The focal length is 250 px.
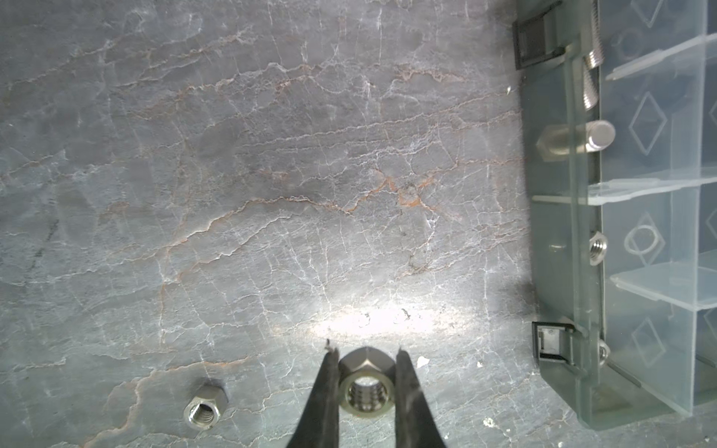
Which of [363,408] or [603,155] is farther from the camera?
[603,155]

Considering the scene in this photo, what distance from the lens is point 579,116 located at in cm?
13.7

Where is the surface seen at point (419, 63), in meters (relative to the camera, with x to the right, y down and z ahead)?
(0.037, -0.100, 0.169)

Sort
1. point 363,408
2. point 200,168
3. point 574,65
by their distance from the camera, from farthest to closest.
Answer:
point 200,168 → point 574,65 → point 363,408

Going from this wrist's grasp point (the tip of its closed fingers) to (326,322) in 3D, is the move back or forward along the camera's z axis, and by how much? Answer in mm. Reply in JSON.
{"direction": "forward", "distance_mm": 92}

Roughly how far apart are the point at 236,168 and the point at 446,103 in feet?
0.487

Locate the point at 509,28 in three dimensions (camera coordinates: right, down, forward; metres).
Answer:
(0.100, -0.124, 0.172)

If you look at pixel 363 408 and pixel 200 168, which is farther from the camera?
pixel 200 168

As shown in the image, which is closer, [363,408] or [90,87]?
[363,408]

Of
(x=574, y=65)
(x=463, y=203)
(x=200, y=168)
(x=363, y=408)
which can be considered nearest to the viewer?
(x=363, y=408)

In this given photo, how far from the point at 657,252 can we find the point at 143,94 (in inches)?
13.34

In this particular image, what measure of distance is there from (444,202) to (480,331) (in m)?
0.103

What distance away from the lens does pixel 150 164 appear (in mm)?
161

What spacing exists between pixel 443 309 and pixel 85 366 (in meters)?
0.258

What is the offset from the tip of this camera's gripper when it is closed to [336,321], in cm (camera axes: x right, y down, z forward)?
(-2.1, 2.0, 9.3)

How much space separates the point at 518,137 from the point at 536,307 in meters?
0.125

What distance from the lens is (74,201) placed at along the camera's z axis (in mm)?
159

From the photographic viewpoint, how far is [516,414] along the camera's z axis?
0.216m

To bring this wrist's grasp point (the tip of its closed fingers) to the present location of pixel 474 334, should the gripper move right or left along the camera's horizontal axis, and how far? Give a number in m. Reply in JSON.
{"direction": "right", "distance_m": 0.088}

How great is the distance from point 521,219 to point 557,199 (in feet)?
0.113

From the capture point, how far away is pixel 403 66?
6.63 inches

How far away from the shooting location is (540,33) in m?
0.147

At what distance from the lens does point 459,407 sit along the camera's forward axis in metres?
0.209

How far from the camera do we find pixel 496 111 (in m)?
0.179

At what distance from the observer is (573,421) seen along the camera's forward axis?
0.223m

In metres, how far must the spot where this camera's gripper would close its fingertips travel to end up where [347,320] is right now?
0.097

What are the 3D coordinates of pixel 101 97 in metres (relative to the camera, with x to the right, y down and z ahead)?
(-0.161, -0.071, 0.153)
